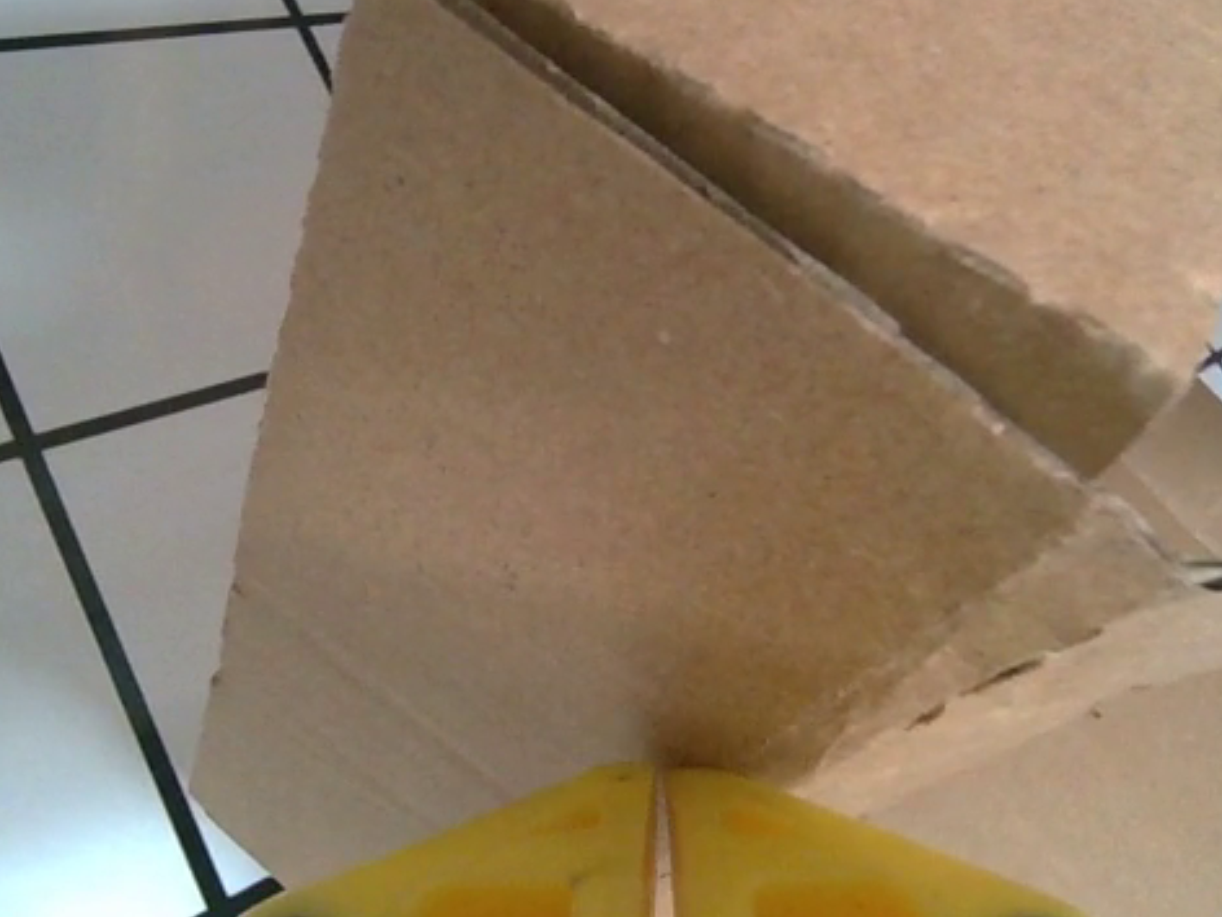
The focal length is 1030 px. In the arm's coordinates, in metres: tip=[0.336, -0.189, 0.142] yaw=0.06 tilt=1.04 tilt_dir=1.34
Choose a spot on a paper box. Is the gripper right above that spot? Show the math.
Paper box: pixel (682, 410)
Going straight down, the gripper lands at: (665, 814)
Offset right in the picture ≈ -0.016 m
Offset up in the picture ≈ 0.021 m
Picture right, in the arm's axes = (cos(yaw), sin(yaw)) = (cos(0.06), sin(0.06)) = (0.998, 0.060)
Picture up, in the arm's axes = (-sin(yaw), cos(yaw)) = (-0.060, 0.998)
Move = offset right × picture right + offset up × picture up = -0.016 × (0.998, 0.060) + 0.021 × (-0.060, 0.998) = (-0.017, 0.020) m
New position = tip + move = (0.336, -0.189) + (-0.017, 0.020) = (0.319, -0.169) m
Length of the move = √((-0.017)² + 0.020²) = 0.026 m
Lined up (within 0.02 m)? 0.026 ≥ 0.02, so no
